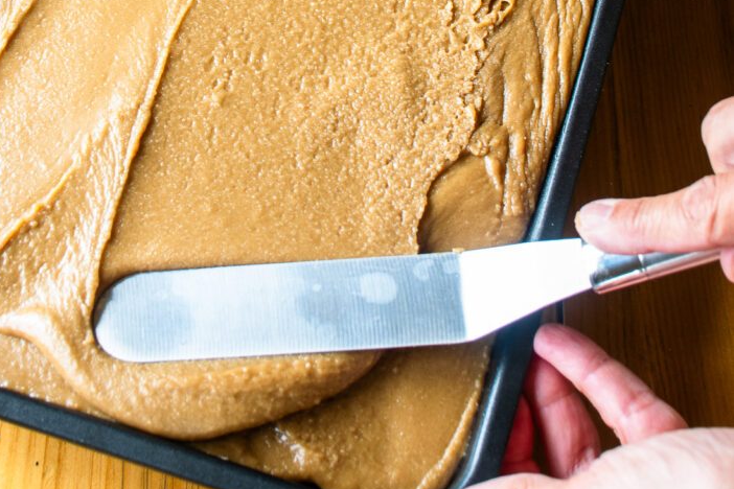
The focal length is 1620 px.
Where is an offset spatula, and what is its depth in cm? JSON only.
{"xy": [357, 298], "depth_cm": 63.3}
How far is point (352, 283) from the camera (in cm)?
63.6
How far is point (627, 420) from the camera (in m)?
0.668
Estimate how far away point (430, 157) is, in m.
0.663
